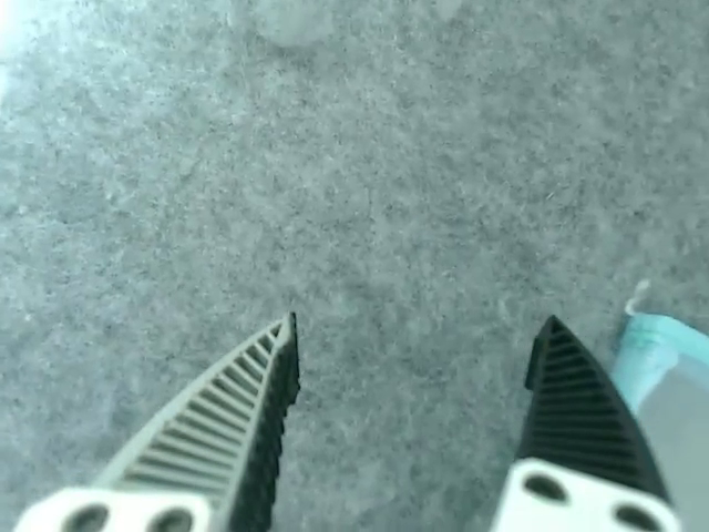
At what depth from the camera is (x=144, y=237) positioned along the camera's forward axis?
167 mm

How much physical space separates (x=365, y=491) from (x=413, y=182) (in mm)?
111

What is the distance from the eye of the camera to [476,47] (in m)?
0.200

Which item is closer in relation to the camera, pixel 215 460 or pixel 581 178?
pixel 215 460

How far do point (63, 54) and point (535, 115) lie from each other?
17.4 cm

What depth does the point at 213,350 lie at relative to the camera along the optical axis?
0.545ft

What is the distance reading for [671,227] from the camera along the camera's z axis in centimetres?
20.7

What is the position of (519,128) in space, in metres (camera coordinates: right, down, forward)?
(0.066, -0.056, 0.199)

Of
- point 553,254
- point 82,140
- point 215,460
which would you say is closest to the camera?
point 215,460

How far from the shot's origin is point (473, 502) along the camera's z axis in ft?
0.577

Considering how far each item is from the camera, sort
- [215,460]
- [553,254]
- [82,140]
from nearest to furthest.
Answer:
1. [215,460]
2. [82,140]
3. [553,254]

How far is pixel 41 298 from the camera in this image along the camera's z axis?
0.519ft

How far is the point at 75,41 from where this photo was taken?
0.170 meters

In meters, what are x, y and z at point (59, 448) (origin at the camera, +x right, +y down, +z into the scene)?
(-0.090, 0.055, 0.154)

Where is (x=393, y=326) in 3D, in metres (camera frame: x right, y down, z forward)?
(0.015, 0.021, 0.179)

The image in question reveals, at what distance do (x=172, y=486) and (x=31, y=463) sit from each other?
0.104m

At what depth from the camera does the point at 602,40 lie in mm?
212

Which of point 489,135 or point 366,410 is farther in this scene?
point 489,135

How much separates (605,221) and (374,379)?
0.113m

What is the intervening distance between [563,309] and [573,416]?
112mm

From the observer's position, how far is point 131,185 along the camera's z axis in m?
0.168

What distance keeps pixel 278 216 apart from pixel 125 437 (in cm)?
8.6
